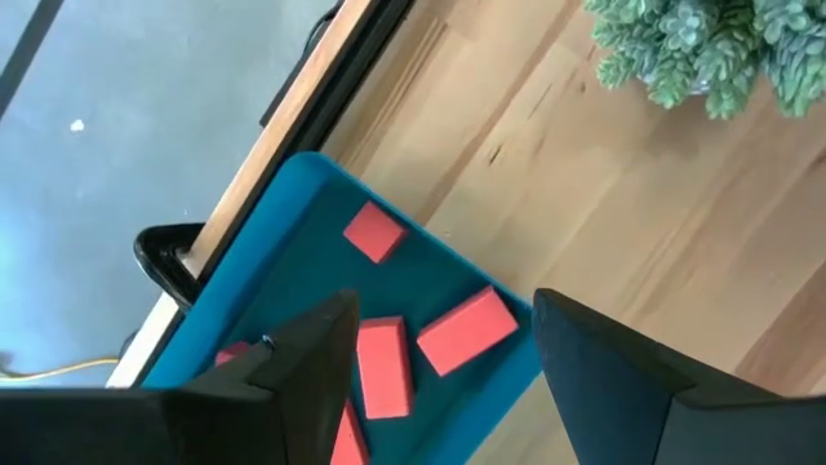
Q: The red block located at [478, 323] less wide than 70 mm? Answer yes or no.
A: yes
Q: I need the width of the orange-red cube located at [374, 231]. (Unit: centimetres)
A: ~3.3 cm
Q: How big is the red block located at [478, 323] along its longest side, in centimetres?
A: ~6.0 cm
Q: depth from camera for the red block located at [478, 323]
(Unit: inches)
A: ~10.5 in
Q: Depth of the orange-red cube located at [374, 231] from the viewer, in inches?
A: ~10.9 in
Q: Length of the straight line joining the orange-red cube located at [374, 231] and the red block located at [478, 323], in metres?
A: ~0.089 m
